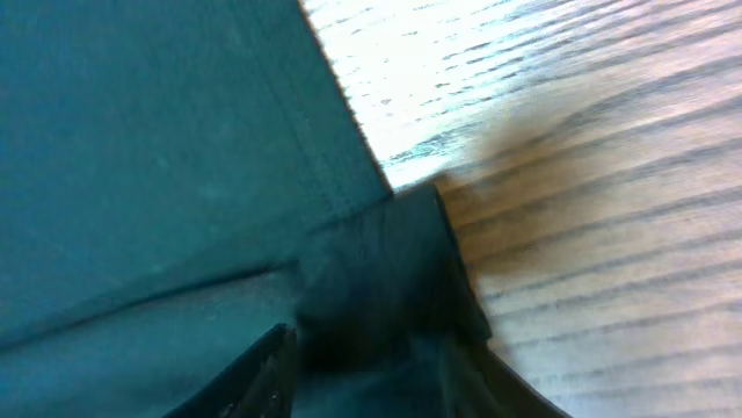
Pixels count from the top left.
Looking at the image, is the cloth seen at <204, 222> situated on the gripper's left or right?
Left.

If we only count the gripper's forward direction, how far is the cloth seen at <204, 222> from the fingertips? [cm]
4.6 centimeters.

